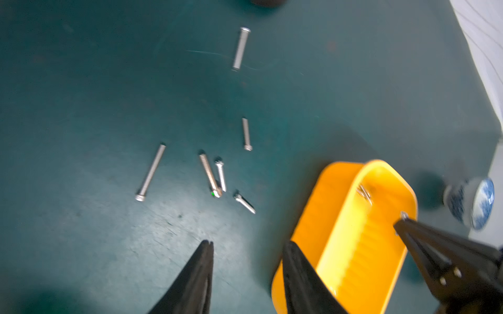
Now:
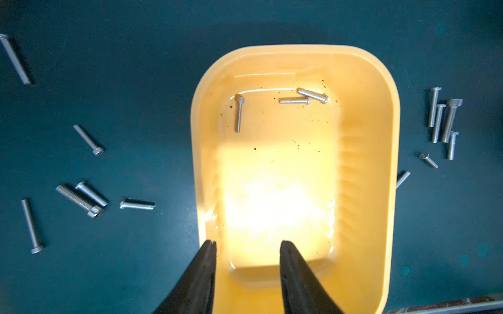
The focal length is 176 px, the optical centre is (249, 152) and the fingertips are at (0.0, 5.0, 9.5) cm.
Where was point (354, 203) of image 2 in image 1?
[361, 270]
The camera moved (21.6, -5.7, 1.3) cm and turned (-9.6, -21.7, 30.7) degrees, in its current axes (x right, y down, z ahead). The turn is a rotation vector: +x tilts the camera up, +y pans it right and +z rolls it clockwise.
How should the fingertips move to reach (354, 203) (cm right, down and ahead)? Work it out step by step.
Same point in image 1: (361, 270)
Lens distortion: small
With the camera's turn undone = (361, 270) rotated by (9.6, 21.7, -30.7) degrees = (540, 157)
Parallax in x = 540 - 354 = 186 px
Pixels from centre = 540 - 249 = 291 px
Depth = (focal length * move right - pixels from centre * move ahead) / parallax = (176 * 21.6 - 291 * 1.3) / 186 = (3801.6 - 378.3) / 186 = 3423.3 / 186 = 18.4 cm
Right of the camera ≈ 11.0 cm
Down from the camera ≈ 5.0 cm
Offset = (right, down, depth) - fingertips = (11.0, 5.0, 18.4) - (0.0, 5.0, 9.5) = (11.0, 0.0, 8.9) cm
Is that point where the fingertips would close? no
